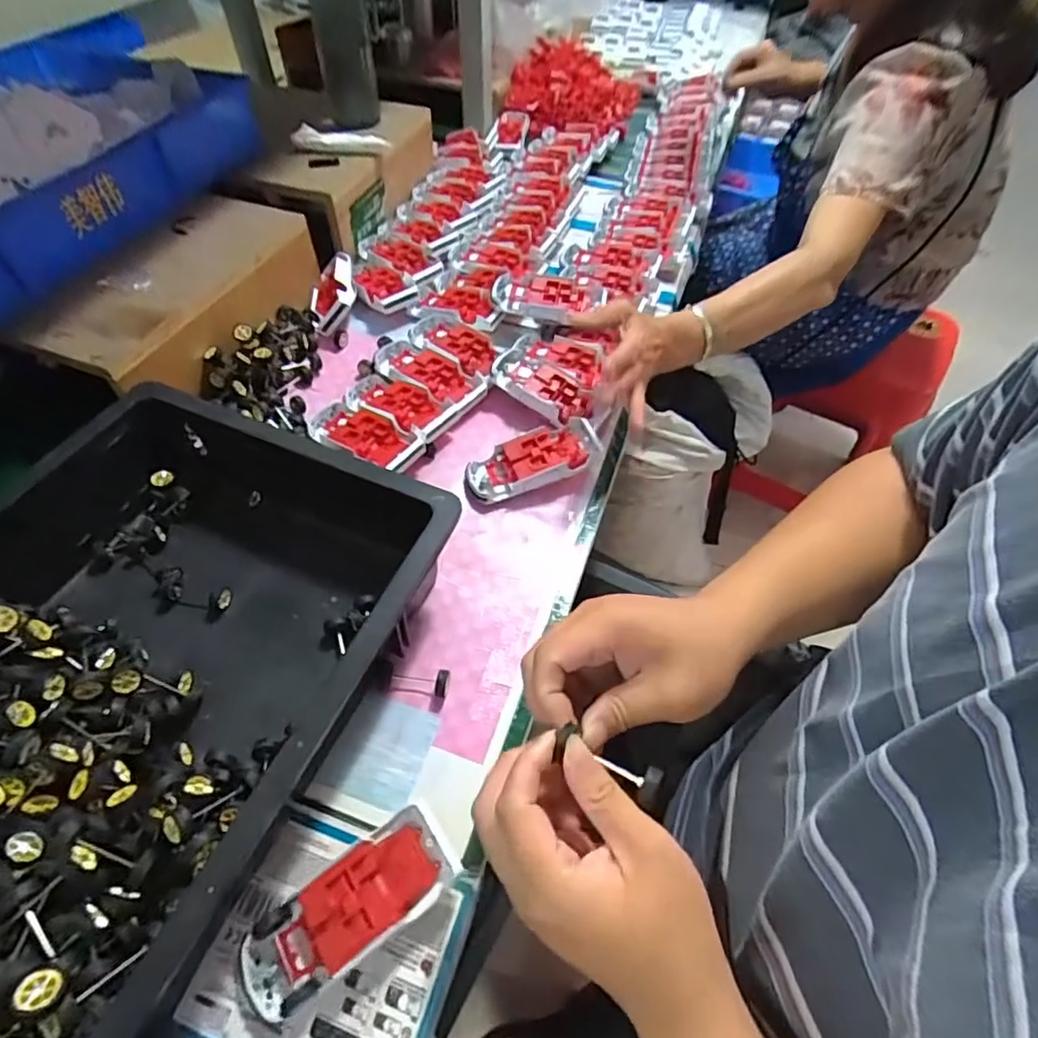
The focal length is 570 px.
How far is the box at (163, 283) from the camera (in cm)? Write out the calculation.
Opposite edges: (78, 370), (303, 218)
Real span ≈ 29.4 cm
Span in pixels = √((303 - 78)² + (370 - 218)²) = 272 px
Distance from the camera = focal length × real span / span in pixels = 570 × 29.4 / 272 = 61.6 cm
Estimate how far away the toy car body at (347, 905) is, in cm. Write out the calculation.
Opposite edges: (245, 998), (438, 837)
Real span ≈ 15.2 cm
Span in pixels = √((438 - 245)² + (998 - 837)²) = 251 px
Distance from the camera = focal length × real span / span in pixels = 570 × 15.2 / 251 = 34.5 cm
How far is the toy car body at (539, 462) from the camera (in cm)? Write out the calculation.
Opposite edges: (464, 484), (597, 436)
Real span ≈ 13.7 cm
Span in pixels = √((597 - 464)² + (484 - 436)²) = 141 px
Distance from the camera = focal length × real span / span in pixels = 570 × 13.7 / 141 = 55.4 cm
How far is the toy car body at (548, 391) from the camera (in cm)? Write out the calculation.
Opposite edges: (499, 358), (589, 416)
Real span ≈ 11.4 cm
Span in pixels = √((589 - 499)² + (416 - 358)²) = 107 px
Distance from the camera = focal length × real span / span in pixels = 570 × 11.4 / 107 = 60.7 cm
